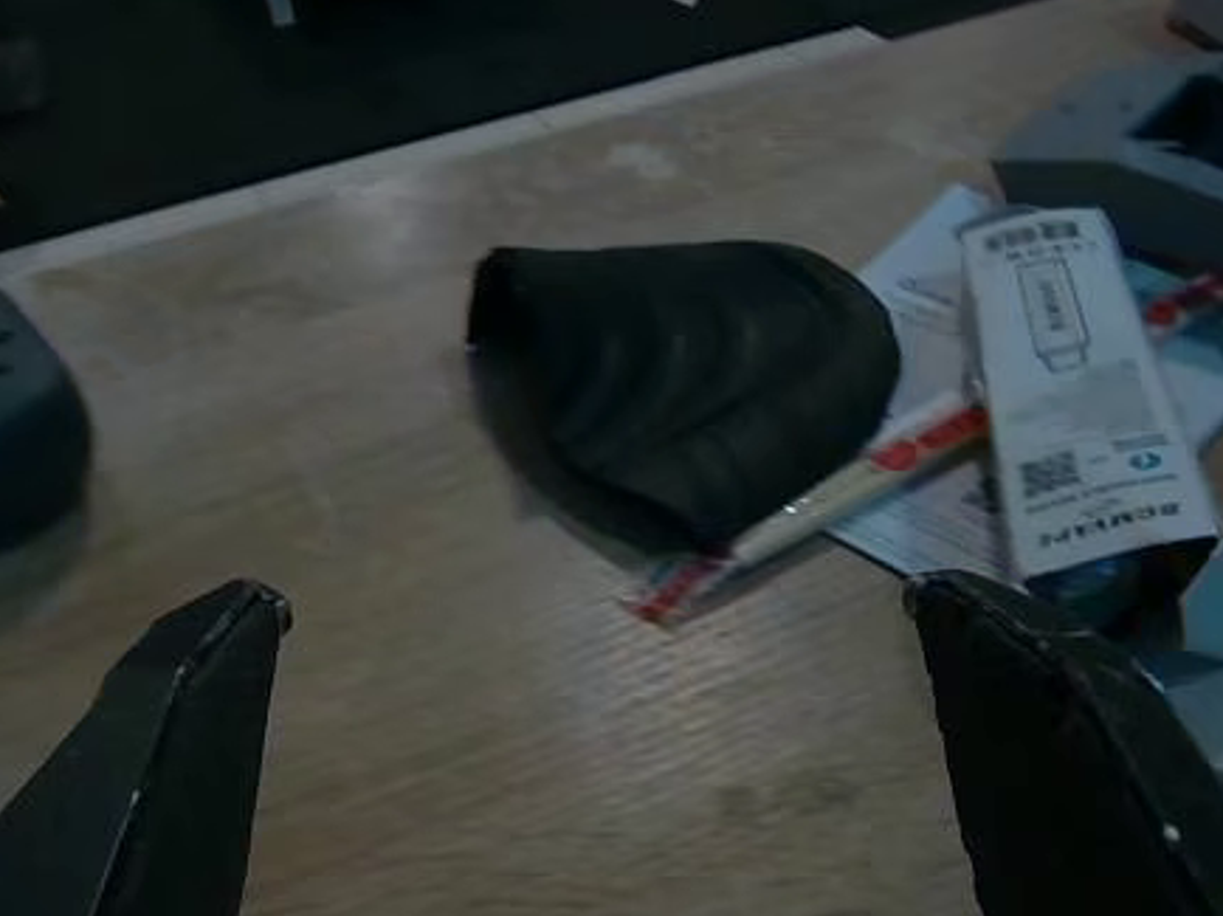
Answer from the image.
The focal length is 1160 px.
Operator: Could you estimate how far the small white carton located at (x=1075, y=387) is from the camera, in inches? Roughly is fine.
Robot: About 9 in.
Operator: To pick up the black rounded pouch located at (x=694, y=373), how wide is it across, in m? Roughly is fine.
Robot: About 0.10 m.
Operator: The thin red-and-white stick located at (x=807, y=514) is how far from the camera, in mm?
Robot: About 243 mm.
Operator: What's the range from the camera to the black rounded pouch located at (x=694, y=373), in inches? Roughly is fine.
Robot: About 11 in.
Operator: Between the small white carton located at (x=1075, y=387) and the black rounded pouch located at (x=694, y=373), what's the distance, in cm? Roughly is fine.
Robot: About 8 cm.
